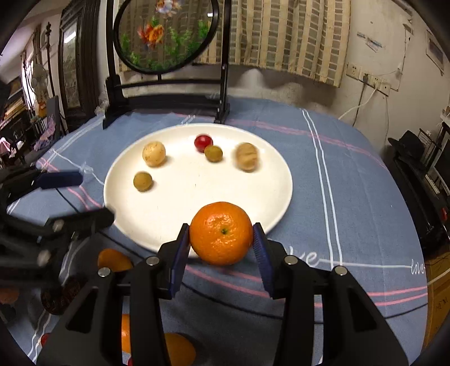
[INFO] farther object (the big orange located at (221, 230) | the white plate): the white plate
[INFO] depth reading for the red fruit located at (202, 141): 278 mm
[INFO] the big orange located at (221, 230) physical width: 41 mm
